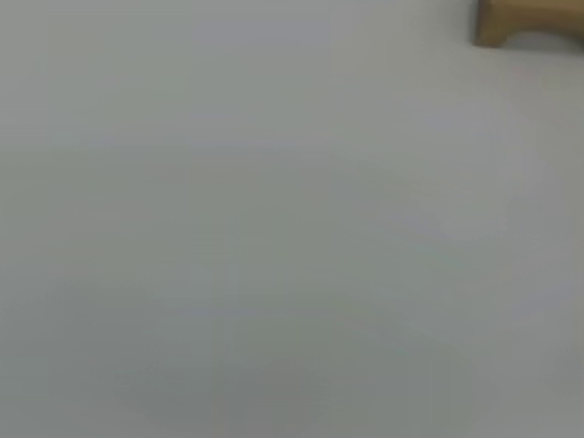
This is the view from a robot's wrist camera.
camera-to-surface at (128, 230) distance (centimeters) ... 54
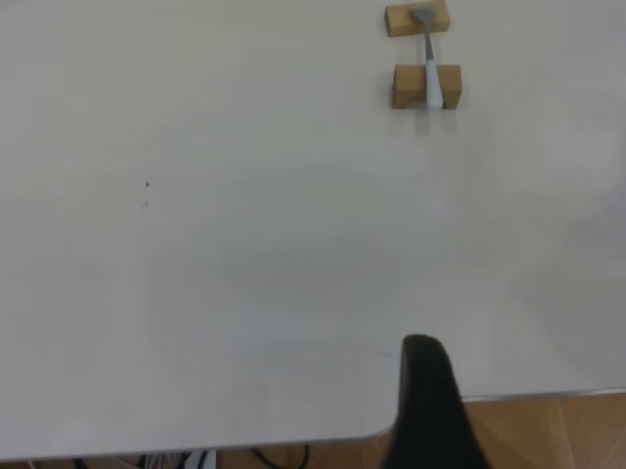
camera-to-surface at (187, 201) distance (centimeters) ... 54
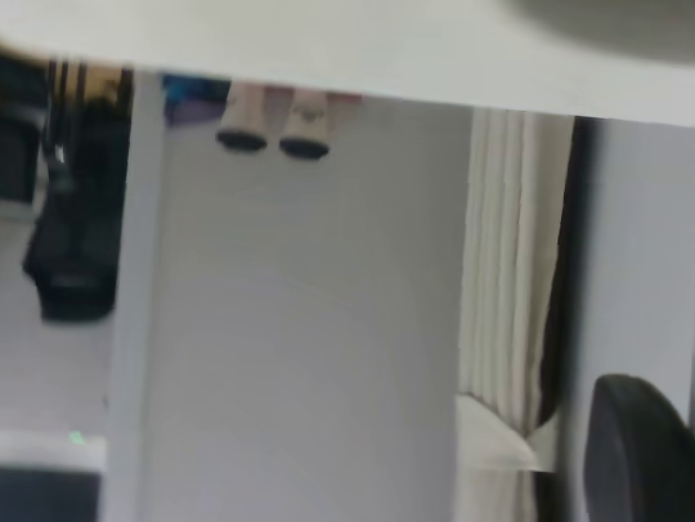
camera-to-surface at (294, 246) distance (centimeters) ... 138
